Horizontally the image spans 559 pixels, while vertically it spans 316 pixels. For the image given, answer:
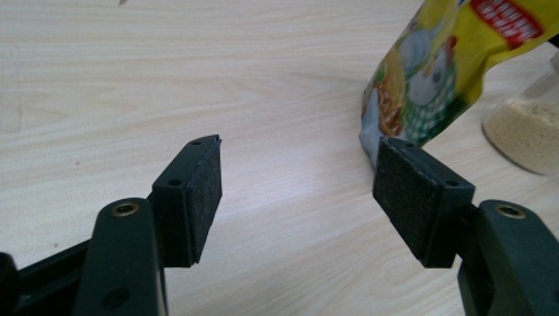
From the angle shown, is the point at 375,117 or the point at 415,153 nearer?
the point at 415,153

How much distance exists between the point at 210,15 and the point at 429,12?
0.211 metres

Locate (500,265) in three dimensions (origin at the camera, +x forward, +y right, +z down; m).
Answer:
(0.057, 0.044, 0.021)

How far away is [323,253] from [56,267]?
0.133 metres

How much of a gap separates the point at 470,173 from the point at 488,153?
4.6 cm

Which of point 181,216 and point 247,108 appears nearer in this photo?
point 181,216

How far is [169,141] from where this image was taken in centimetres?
18.8

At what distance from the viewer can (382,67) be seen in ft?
0.761

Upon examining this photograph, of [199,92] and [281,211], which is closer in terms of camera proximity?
[281,211]

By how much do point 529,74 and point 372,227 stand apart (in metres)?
0.419

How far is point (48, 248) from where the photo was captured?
0.135m

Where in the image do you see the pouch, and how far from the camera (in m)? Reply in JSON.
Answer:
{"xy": [439, 73], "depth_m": 0.156}

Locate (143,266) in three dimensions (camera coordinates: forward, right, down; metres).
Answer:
(0.054, -0.026, 0.021)

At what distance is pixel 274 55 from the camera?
28.0cm

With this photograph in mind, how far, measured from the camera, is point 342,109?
0.254m

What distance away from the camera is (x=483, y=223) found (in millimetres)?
68

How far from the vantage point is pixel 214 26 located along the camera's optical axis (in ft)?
0.935

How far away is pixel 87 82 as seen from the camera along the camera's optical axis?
201 mm

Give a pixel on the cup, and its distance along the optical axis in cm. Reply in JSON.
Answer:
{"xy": [525, 128], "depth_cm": 25.1}
